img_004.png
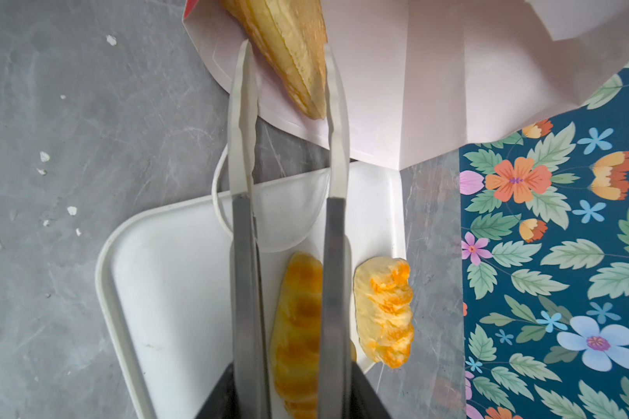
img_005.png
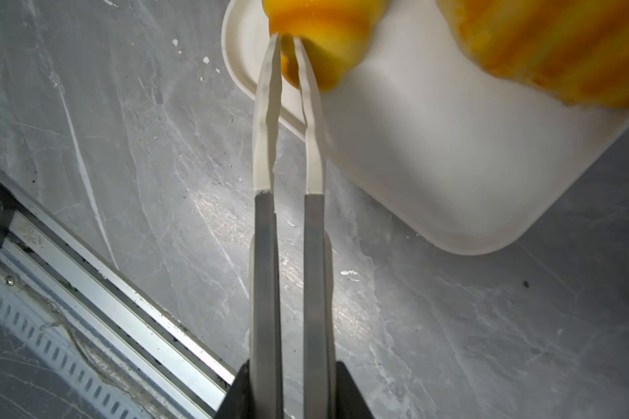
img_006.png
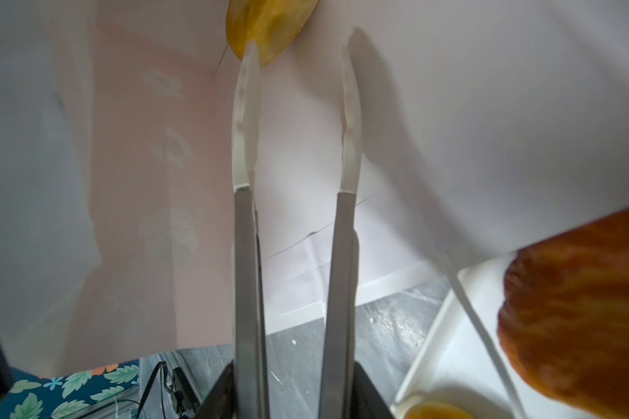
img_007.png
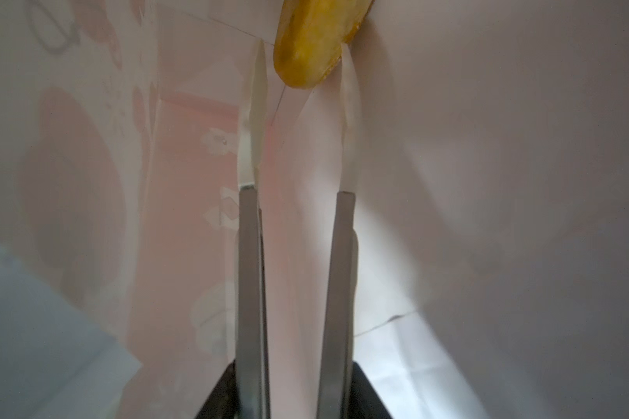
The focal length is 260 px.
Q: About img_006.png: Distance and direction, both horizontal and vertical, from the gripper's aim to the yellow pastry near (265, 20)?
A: left 1.3 centimeters / up 11.9 centimeters
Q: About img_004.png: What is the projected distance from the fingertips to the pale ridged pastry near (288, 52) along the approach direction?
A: 12.1 centimeters
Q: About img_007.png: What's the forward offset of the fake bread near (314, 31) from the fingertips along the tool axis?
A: 11.7 centimeters
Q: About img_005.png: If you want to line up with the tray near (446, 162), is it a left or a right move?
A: right
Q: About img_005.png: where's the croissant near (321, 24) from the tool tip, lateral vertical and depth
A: right 1.7 centimeters / up 11.4 centimeters / forward 9.9 centimeters
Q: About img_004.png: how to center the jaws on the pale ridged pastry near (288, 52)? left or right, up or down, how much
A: right 0.1 centimeters / up 10.4 centimeters
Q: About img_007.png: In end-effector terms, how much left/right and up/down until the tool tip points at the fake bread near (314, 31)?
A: right 1.5 centimeters / up 11.3 centimeters
